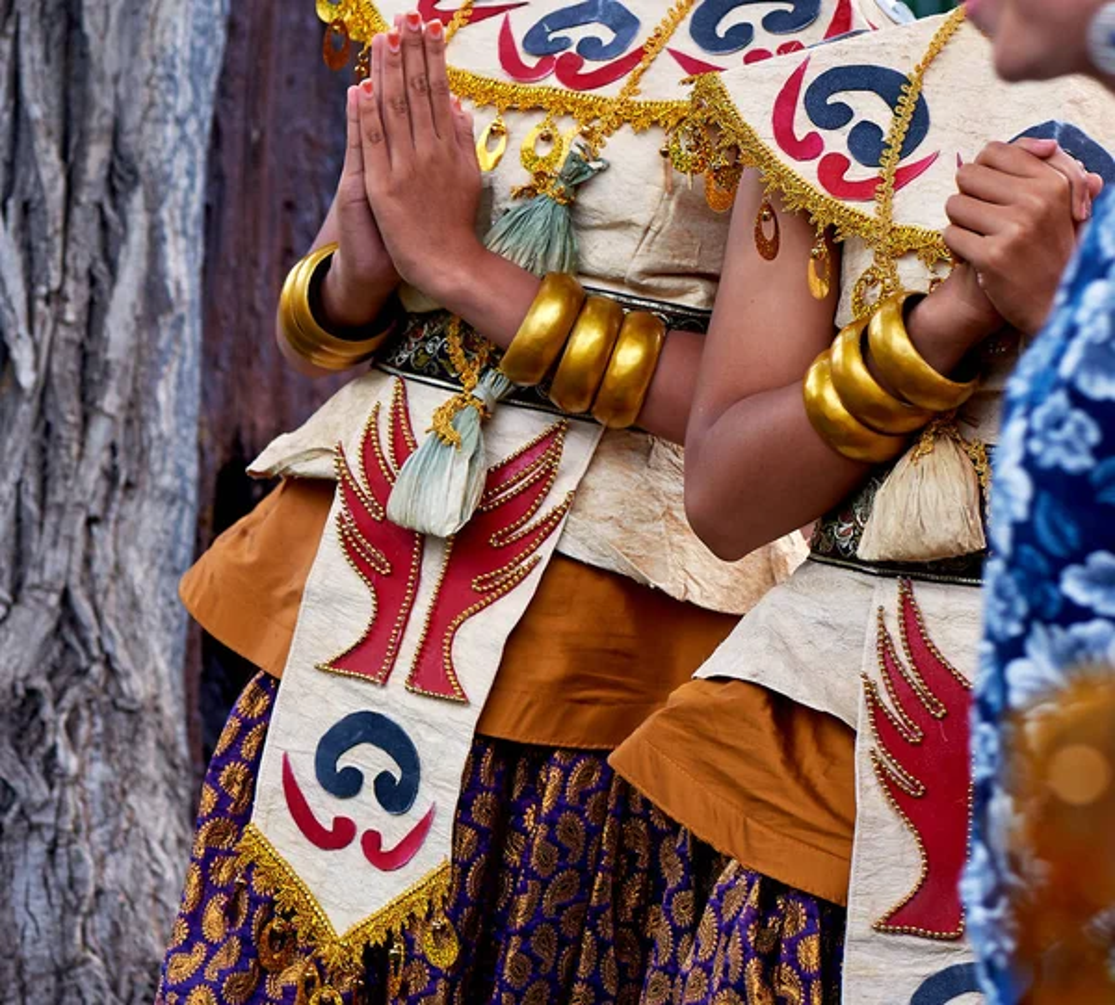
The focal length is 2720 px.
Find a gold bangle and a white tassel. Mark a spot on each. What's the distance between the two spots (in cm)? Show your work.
Gold bangle: pixel (311, 327), depth: about 195.1 cm
White tassel: pixel (448, 465), depth: about 188.0 cm
Offset in the image plane: about 14.2 cm
Depth offset = 195.1 - 188.0 = 7.1 cm
Distance = sqrt(offset in the image plane^2 + depth offset^2) = sqrt(14.2^2 + 7.1^2) = 15.9 cm
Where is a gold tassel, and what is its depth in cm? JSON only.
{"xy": [930, 500], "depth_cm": 163.7}
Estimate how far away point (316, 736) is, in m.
1.930
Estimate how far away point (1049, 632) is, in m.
1.191
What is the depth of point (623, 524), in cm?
189.8
